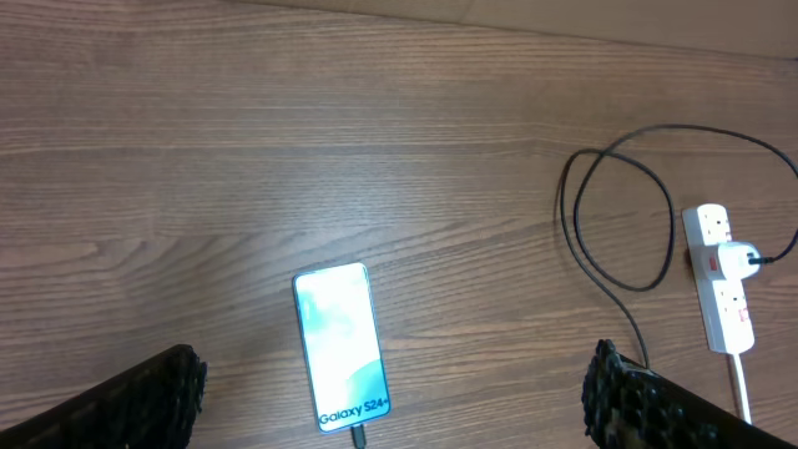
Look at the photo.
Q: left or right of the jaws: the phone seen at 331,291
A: left
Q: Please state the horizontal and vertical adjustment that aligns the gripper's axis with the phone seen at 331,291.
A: left 71 millimetres; down 171 millimetres
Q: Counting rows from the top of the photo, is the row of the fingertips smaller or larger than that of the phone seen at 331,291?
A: larger
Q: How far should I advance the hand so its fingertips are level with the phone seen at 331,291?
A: 272 millimetres
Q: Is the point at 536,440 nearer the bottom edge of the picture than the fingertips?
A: yes
